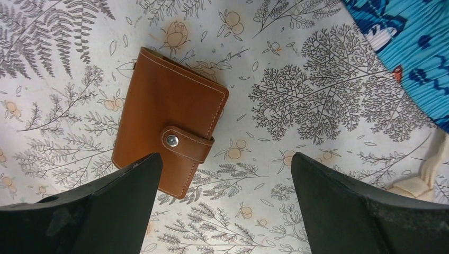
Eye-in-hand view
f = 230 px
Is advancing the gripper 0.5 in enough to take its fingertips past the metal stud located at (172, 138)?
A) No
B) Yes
A
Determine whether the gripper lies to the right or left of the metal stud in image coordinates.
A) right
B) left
A
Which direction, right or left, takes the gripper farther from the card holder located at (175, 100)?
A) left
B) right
B
